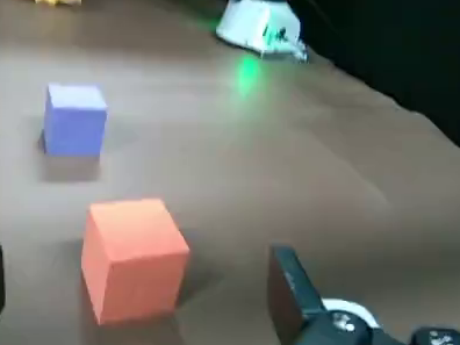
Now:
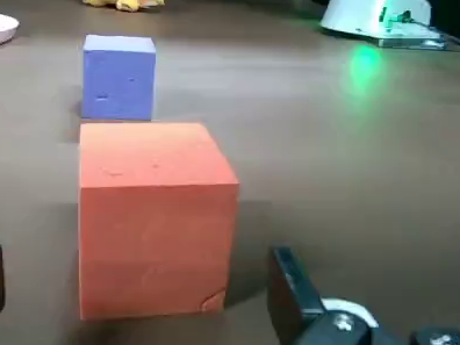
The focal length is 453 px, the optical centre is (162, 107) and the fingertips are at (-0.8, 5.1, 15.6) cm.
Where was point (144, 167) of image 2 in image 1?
[138, 243]
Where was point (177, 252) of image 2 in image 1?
[154, 287]
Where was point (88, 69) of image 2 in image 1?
[53, 121]
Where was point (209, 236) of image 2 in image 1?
[171, 278]
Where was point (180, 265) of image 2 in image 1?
[155, 293]
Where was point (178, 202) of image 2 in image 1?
[158, 264]
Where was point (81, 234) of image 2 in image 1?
[107, 285]
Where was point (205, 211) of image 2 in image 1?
[171, 266]
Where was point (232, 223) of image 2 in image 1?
[183, 269]
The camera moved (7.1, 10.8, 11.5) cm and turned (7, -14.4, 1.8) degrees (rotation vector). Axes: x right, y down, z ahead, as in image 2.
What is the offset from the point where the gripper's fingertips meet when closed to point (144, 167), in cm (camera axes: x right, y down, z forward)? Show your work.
In image 1: (138, 243)
Lens distortion: small
Corrected for the turn = (138, 243) rotated by (-7, 14.4, -1.8) degrees = (260, 309)
Disparity in y = 309 − 167 = 142 px
Pixels from centre = 309 − 107 = 202 px
Depth = (focal length × move down − pixels from centre × move ahead) / disparity = (453 × 10.8 − 202 × 11.5) / 142 = (4892.4 − 2323) / 142 = 2569.4 / 142 = 18.1 cm
Right of the camera = (x − centre x) × depth / focal length = (144 − 162) × 18.1 / 453 = -0.7 cm
Down from the camera = (y − centre y) × depth / focal length = (167 − 107) × 18.1 / 453 = 2.4 cm
Offset = (right, down, depth) − fingertips = (-0.7, 2.4, 18.1) − (-0.8, 5.1, 15.6) = (0.1, -2.7, 2.5) cm
Between the fingers? no
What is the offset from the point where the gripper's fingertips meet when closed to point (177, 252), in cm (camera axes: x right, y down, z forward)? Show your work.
In image 1: (154, 287)
Lens distortion: small
Corrected for the turn = (154, 287) rotated by (-7, 14.4, -1.8) degrees = (280, 360)
Disparity in y = 360 − 252 = 108 px
Pixels from centre = 360 − 107 = 253 px
Depth = (focal length × move down − pixels from centre × move ahead) / disparity = (453 × 10.8 − 253 × 11.5) / 108 = (4892.4 − 2909.5) / 108 = 1982.9 / 108 = 18.4 cm
Right of the camera = (x − centre x) × depth / focal length = (177 − 162) × 18.4 / 453 = 0.6 cm
Down from the camera = (y − centre y) × depth / focal length = (252 − 107) × 18.4 / 453 = 5.9 cm
Offset = (right, down, depth) − fingertips = (0.6, 5.9, 18.4) − (-0.8, 5.1, 15.6) = (1.4, 0.8, 2.8) cm
Between the fingers? no
